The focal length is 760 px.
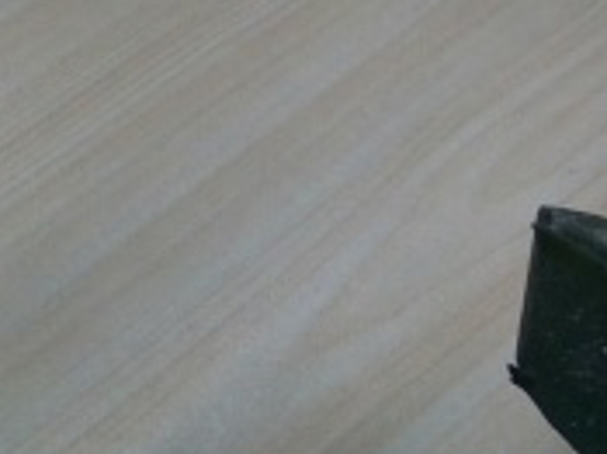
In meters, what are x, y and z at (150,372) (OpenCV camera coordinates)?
(-0.030, 0.028, 0.144)

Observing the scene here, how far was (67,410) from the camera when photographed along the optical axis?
0.140 meters

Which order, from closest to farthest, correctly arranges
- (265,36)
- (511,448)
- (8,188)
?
1. (511,448)
2. (8,188)
3. (265,36)

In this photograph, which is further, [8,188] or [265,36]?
[265,36]

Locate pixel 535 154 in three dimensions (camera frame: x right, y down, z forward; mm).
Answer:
(49, -16, 172)

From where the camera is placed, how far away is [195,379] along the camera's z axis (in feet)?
0.473

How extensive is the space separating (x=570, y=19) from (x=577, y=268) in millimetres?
126

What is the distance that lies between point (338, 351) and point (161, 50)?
90 mm

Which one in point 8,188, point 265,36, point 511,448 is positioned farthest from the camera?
point 265,36

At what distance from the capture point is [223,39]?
190 millimetres

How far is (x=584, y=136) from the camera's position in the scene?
17.5 centimetres

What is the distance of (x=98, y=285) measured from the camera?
15.3 cm

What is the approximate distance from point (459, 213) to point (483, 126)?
2.4 centimetres

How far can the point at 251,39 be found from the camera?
7.47 inches

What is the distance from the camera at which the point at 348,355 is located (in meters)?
0.148

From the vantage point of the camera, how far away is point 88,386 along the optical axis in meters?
0.143

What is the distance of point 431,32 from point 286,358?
9.2 centimetres

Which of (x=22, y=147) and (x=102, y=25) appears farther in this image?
(x=102, y=25)

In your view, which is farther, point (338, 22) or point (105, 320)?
point (338, 22)

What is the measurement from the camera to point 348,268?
157 millimetres

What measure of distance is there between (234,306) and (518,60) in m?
0.092

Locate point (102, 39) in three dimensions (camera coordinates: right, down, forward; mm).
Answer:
(-53, -49, 190)

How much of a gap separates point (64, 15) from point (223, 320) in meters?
0.101
